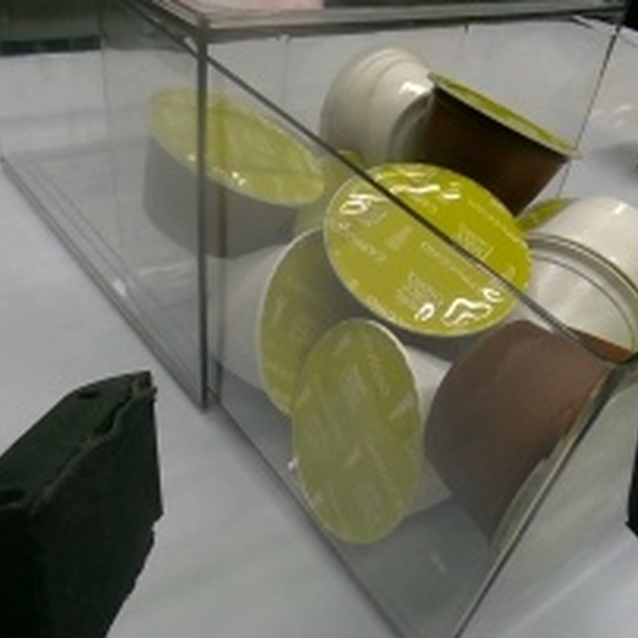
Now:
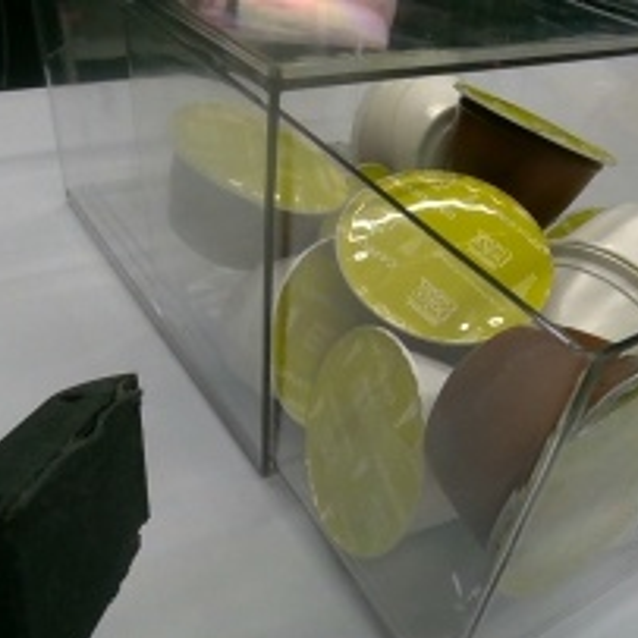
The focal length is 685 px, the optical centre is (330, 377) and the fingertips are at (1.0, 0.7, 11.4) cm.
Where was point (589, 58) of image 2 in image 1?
[486, 21]
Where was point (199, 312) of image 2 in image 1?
[157, 284]
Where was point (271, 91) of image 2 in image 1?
[200, 43]
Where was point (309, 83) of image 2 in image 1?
[237, 35]
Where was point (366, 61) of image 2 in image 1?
[290, 15]
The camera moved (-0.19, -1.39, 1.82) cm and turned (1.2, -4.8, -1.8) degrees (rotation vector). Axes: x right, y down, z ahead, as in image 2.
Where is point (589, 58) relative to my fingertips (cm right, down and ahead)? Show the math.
In image 1: (486, 21)
Lens distortion: small
Without the rotation = (486, 21) rotated by (-1.2, 4.8, 1.8) degrees = (557, 37)
Shift in x = 557 − 589 = -32 px
Pixels from centre = 557 − 330 = 227 px
Depth = (focal length × move right − pixels from centre × move ahead) ÷ shift = (685 × (-0.19) − 227 × 1.82) ÷ (-32) = (-130.15 − 413.14) ÷ (-32) = -543.29 ÷ (-32) = 17.0 cm
Right of the camera = (x − centre x) × depth ÷ focal length = (589 − 330) × 17.0 ÷ 685 = 6.4 cm
Down from the camera = (y − centre y) × depth ÷ focal length = (58 − 377) × 17.0 ÷ 685 = -7.9 cm
From the fingertips = (right, down, depth) − fingertips = (6.4, -7.9, 17.0) − (1.0, 0.7, 11.4) = (5.4, -8.6, 5.6) cm
Between the fingers? no
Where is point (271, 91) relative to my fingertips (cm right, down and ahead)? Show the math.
In image 1: (200, 43)
Lens distortion: small
Without the rotation = (200, 43) rotated by (-1.2, 4.8, 1.8) degrees = (270, 61)
Shift in y = 61 − 91 = -30 px
Pixels from centre = 61 − 377 = -316 px
Depth = (focal length × move down − pixels from centre × move ahead) ÷ shift = (685 × (-1.39) − (-316) × 1.82) ÷ (-30) = (-952.15 − (-575.12)) ÷ (-30) = -377.03 ÷ (-30) = 12.6 cm
Right of the camera = (x − centre x) × depth ÷ focal length = (271 − 330) × 12.6 ÷ 685 = -1.1 cm
Down from the camera = (y − centre y) × depth ÷ focal length = (91 − 377) × 12.6 ÷ 685 = -5.3 cm
From the fingertips = (right, down, depth) − fingertips = (-1.1, -5.3, 12.6) − (1.0, 0.7, 11.4) = (-2.1, -6.0, 1.2) cm
Between the fingers? no
